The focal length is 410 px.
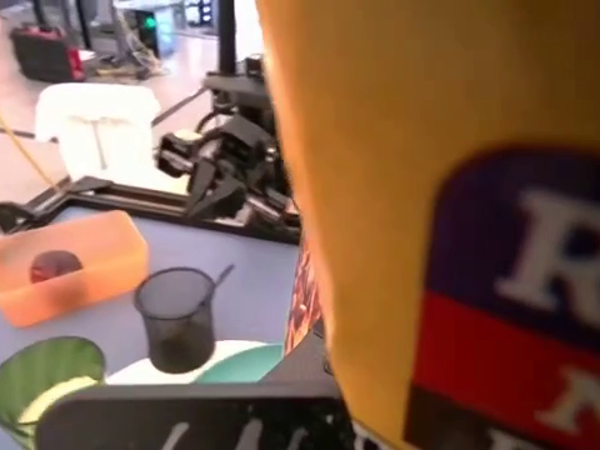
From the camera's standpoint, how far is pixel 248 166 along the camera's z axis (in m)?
0.525

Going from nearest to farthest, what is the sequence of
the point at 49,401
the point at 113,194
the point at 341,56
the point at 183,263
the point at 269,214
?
the point at 341,56 → the point at 49,401 → the point at 269,214 → the point at 183,263 → the point at 113,194

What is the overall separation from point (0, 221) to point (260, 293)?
45.4 centimetres

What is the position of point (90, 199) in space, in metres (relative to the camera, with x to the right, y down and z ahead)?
(-0.382, -0.047, 0.778)

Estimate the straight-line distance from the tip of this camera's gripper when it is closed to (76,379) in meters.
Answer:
0.418

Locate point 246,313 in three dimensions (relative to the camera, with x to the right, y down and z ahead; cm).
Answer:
(-7.6, 12.9, 59.9)

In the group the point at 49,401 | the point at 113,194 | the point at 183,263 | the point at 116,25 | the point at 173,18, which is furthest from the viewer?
the point at 173,18

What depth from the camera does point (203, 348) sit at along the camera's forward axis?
0.513 m

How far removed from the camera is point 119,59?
391.8 centimetres

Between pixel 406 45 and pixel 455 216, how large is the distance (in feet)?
0.067

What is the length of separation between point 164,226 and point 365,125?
2.445 feet

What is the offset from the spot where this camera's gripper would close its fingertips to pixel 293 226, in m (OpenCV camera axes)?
(-0.031, -0.017, 0.636)

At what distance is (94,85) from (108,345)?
1.783 metres

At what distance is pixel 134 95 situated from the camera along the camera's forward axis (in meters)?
1.936

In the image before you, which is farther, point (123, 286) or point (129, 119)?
point (129, 119)

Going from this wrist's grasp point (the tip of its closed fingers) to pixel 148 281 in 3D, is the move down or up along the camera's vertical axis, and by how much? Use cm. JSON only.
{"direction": "down", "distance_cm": 4.9}

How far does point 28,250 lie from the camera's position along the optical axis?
0.599 metres

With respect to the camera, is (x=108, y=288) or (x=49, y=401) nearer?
(x=49, y=401)

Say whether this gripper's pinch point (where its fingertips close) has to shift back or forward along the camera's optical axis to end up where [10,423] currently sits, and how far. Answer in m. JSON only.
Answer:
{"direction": "forward", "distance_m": 0.244}

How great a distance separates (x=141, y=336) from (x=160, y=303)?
0.107m

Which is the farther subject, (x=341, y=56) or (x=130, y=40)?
(x=130, y=40)

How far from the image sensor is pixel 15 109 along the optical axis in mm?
3123

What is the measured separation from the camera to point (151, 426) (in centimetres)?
3.6

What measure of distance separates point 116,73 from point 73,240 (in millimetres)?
3624

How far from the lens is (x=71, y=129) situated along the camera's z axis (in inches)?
71.53

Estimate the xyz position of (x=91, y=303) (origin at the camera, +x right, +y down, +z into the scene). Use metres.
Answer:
(-0.289, 0.109, 0.590)

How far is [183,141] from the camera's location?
0.533 m
